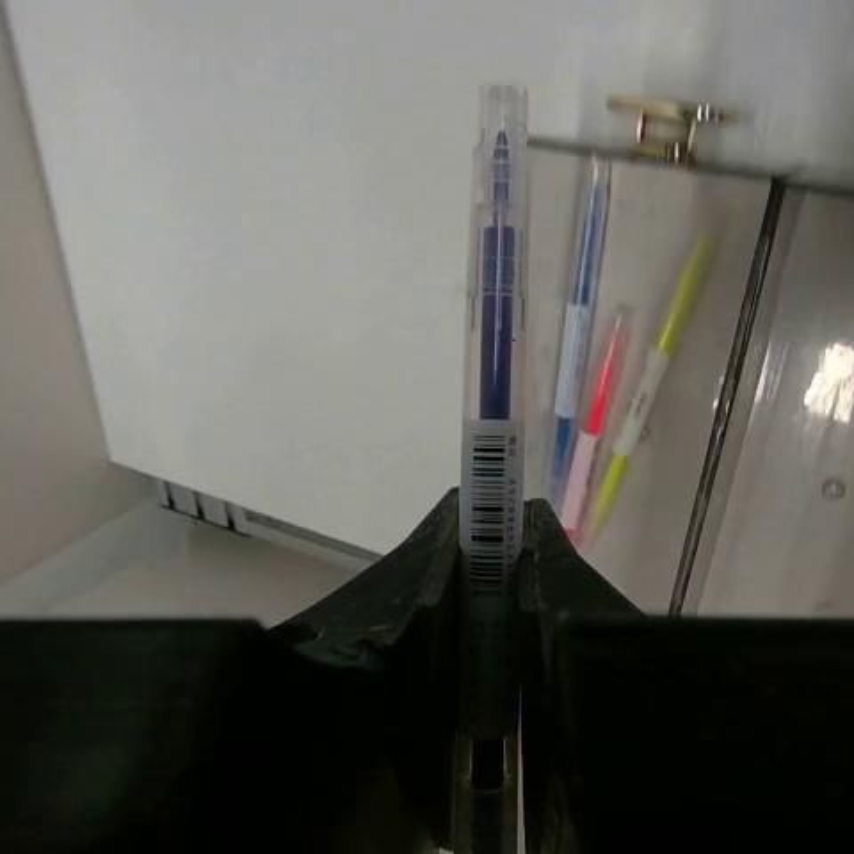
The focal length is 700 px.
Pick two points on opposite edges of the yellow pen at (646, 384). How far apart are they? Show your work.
Real span ≈ 13.7 cm
Edges: (587, 535), (706, 237)
Span in the image = √((706 − 587)² + (535 − 237)²) = 321 px
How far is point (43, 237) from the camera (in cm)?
41.6
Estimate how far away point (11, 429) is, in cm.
42.3
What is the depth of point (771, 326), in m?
0.254
